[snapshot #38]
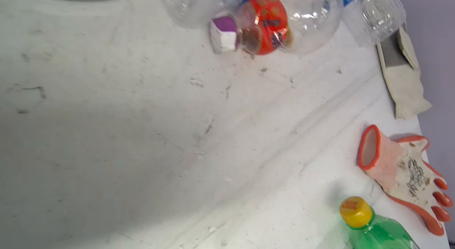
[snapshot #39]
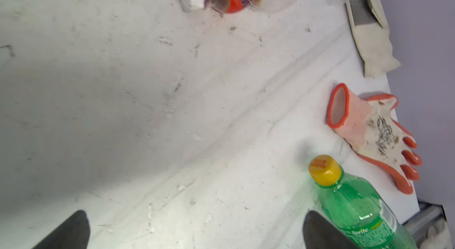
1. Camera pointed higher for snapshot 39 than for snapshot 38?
No
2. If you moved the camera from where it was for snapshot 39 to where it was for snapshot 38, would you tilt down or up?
Up
